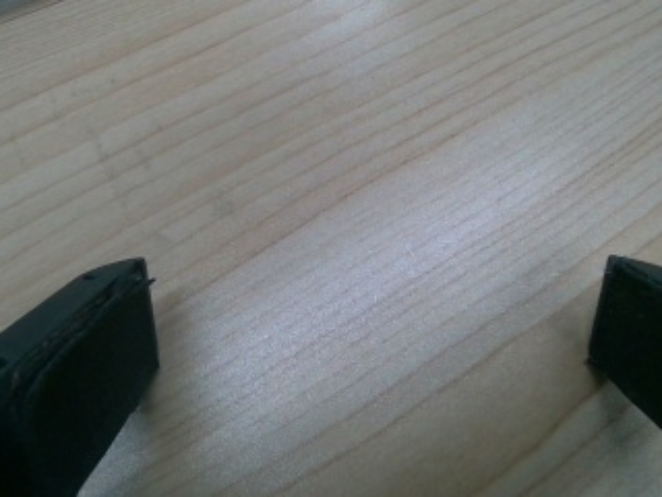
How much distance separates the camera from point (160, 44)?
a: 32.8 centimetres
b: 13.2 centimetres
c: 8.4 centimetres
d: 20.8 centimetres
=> b
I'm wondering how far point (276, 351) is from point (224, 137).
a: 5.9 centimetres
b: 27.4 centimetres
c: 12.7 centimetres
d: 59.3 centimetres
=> a
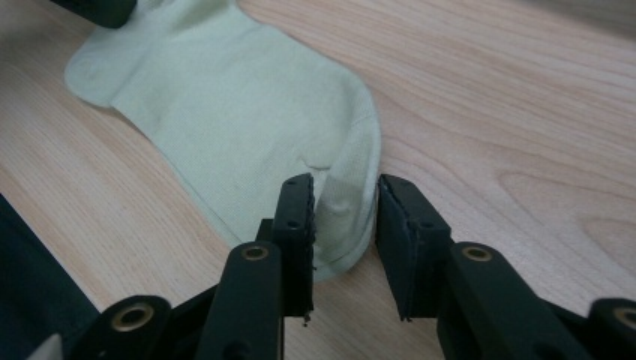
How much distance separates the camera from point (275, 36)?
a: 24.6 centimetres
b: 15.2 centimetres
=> b
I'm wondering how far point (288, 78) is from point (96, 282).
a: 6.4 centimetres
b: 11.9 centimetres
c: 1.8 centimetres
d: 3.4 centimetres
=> b
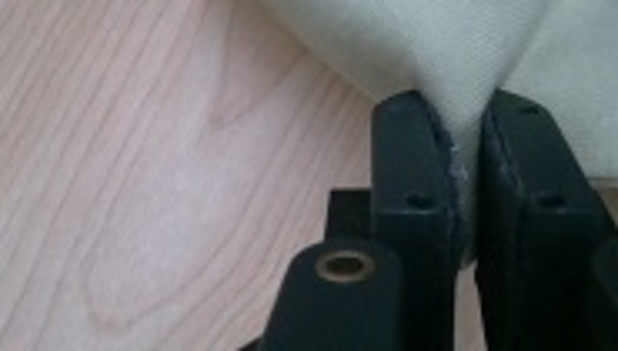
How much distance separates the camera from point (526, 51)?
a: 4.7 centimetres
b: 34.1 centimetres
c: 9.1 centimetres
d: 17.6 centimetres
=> c
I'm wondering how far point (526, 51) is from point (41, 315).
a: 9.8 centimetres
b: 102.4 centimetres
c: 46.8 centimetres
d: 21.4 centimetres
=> a
